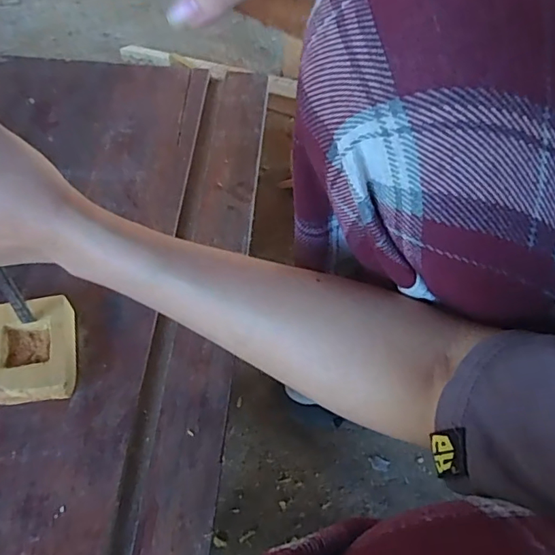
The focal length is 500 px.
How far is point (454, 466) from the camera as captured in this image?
20.0 centimetres

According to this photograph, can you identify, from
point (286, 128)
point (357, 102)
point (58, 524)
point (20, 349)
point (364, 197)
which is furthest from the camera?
point (286, 128)

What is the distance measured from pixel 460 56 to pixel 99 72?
21.96 inches

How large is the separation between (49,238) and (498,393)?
240 mm

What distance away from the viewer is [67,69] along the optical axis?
2.095 ft

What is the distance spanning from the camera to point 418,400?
238 millimetres

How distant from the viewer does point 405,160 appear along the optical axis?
0.215 m

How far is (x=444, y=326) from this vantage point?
0.849 ft

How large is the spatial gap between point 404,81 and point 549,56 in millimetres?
52

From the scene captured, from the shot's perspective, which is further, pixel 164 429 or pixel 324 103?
pixel 164 429

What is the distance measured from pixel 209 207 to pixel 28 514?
31.8 centimetres

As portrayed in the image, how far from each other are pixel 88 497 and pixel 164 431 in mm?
71

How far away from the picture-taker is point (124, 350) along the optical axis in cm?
42.1

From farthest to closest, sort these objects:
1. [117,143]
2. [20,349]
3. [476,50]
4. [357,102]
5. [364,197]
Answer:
[117,143] → [20,349] → [364,197] → [357,102] → [476,50]

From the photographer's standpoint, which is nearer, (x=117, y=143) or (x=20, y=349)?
(x=20, y=349)

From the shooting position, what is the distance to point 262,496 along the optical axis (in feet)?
1.753

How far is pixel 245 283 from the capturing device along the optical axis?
272mm

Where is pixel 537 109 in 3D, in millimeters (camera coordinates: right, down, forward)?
(96, -62, 196)

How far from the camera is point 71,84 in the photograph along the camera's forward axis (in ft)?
2.056

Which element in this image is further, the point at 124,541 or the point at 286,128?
the point at 286,128

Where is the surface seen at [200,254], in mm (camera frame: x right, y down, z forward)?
(-43, -12, 285)

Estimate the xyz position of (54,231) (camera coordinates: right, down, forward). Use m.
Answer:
(-0.124, -0.025, 0.279)

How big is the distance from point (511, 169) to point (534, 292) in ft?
0.229
